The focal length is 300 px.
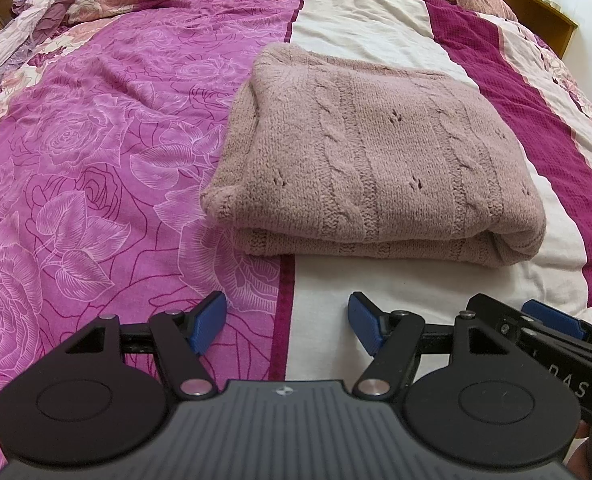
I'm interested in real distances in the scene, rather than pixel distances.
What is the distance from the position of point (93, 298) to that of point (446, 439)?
0.182m

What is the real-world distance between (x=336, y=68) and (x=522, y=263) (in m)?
0.212

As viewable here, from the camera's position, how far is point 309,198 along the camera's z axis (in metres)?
0.142

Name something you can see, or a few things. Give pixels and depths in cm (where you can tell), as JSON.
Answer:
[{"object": "dusty-pink cable-knit sweater", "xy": [371, 157]}, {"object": "magenta rose-print cover", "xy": [85, 177], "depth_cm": 18.9}]

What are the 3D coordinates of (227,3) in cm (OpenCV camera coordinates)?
(-13.3, -46.7, 44.5)

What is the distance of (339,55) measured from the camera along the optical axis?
33.3 cm

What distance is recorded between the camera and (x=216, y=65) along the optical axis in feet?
0.980

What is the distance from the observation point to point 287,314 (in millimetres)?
159

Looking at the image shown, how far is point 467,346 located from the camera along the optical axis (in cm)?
7.2

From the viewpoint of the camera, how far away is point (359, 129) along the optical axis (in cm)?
16.9

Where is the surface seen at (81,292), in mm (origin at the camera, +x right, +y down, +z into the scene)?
(-129, 34, 146)

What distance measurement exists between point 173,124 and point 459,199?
226 mm

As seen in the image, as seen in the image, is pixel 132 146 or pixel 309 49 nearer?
pixel 132 146

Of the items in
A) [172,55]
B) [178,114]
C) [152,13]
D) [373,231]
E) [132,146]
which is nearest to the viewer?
[373,231]

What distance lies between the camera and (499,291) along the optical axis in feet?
0.578

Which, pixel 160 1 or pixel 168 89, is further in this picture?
pixel 160 1

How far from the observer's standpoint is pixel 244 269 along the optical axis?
0.558ft

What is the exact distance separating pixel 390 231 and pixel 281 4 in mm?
578
